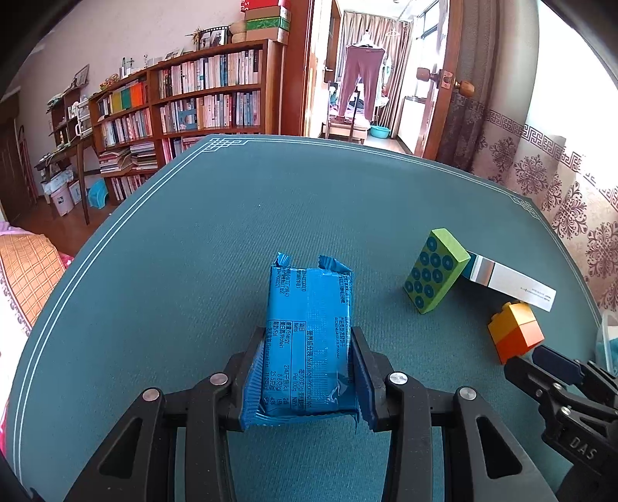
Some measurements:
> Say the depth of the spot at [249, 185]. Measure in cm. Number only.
26.9
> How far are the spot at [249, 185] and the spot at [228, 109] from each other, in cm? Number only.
118.4
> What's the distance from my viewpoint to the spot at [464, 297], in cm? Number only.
17.8
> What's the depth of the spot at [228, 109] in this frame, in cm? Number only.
104.9
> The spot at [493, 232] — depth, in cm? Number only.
25.4
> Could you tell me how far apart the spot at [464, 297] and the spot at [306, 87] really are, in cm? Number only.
140.8
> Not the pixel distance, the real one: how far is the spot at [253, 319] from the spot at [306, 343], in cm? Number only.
6.3
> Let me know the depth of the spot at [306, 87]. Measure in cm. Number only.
106.8
